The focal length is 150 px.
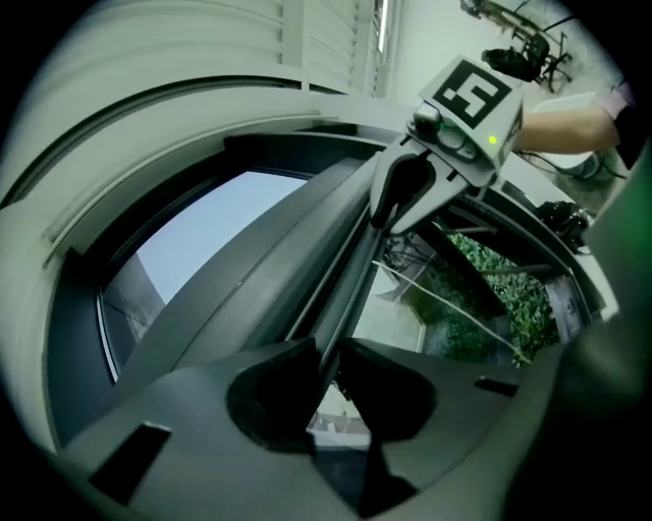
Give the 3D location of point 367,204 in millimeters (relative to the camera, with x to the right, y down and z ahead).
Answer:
(48, -70, 182)

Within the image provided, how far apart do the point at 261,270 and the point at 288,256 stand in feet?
0.08

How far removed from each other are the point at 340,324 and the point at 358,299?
26mm

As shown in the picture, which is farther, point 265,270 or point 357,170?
point 357,170

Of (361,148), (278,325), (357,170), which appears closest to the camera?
(278,325)

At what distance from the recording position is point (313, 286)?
11.9 centimetres

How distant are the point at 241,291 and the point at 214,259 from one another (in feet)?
0.20

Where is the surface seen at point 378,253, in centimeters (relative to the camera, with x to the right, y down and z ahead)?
(5.2, -0.7, 15.6)

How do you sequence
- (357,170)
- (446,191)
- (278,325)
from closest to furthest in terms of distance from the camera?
(278,325) < (446,191) < (357,170)

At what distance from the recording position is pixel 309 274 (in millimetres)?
120

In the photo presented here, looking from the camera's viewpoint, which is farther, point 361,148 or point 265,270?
point 361,148

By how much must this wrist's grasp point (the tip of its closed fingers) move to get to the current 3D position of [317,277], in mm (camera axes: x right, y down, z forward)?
(-17, -40, 12)

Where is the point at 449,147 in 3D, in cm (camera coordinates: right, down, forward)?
(11.9, -11.1, 10.6)

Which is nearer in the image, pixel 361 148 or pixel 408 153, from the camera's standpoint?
pixel 408 153

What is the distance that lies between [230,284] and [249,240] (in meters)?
0.05

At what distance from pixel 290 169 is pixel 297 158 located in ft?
0.19

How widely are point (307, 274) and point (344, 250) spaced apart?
4.4 cm

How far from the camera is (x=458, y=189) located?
113 mm

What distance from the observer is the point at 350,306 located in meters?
0.12

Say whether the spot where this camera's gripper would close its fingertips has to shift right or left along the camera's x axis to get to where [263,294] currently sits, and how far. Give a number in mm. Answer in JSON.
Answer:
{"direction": "left", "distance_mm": 56}

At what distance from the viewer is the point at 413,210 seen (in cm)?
14.5

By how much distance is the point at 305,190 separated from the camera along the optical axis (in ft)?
0.72

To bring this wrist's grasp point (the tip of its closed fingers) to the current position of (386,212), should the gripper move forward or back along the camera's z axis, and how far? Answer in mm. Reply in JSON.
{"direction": "forward", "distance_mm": 62}

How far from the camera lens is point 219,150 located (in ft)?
1.66

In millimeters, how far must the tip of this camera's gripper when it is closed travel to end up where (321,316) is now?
17

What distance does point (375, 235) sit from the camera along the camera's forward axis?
169mm

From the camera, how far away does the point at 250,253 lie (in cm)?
14.1
